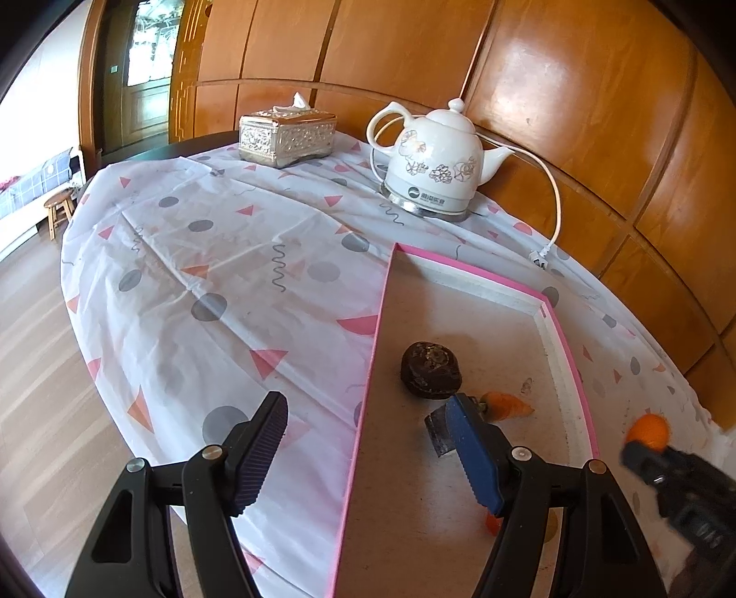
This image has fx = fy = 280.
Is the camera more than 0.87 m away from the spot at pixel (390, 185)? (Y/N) N.
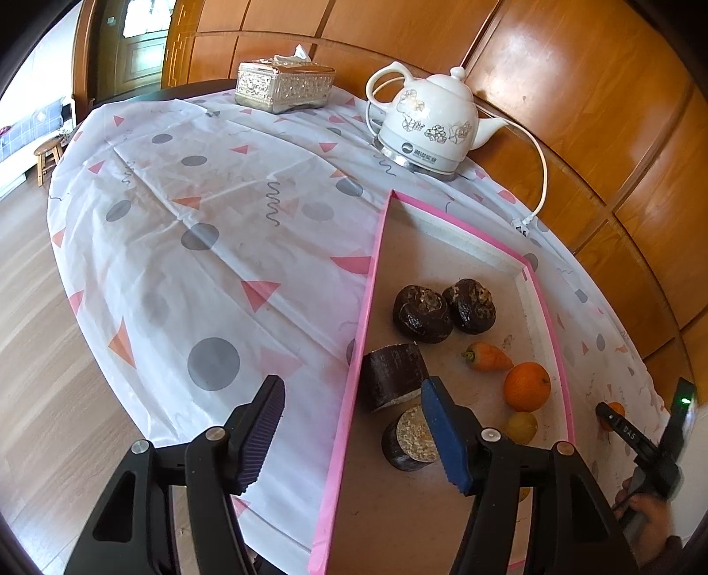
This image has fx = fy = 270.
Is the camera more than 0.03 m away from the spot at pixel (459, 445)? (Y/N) Y.
